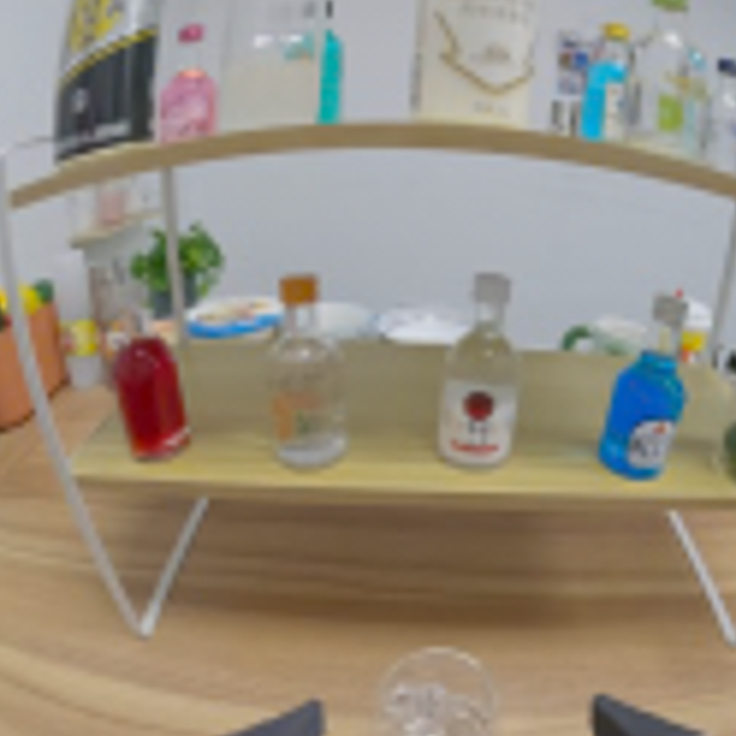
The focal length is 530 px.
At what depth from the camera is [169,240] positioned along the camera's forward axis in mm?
411

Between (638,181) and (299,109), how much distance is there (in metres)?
2.042

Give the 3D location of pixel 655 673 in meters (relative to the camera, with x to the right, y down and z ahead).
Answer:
(0.205, 0.217, 0.284)

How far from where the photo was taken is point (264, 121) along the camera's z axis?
20.5 centimetres

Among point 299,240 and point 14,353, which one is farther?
point 299,240

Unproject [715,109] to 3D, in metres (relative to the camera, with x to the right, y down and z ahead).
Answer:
(0.216, -0.188, 0.255)

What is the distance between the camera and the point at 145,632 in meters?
0.340

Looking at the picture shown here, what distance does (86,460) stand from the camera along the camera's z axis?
28.5 centimetres

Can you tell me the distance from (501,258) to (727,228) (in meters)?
1.032

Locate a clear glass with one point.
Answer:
(430, 721)

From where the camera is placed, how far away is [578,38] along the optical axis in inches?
62.82

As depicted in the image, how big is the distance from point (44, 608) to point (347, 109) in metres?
1.919

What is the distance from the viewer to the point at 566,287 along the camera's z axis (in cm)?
202.8

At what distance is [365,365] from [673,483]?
0.764ft

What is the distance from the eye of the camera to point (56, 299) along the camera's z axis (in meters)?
0.696

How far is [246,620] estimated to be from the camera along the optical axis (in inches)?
14.16

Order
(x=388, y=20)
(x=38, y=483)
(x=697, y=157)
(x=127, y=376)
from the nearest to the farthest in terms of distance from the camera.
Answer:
(x=697, y=157) → (x=127, y=376) → (x=38, y=483) → (x=388, y=20)

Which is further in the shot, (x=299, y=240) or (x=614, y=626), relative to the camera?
(x=299, y=240)
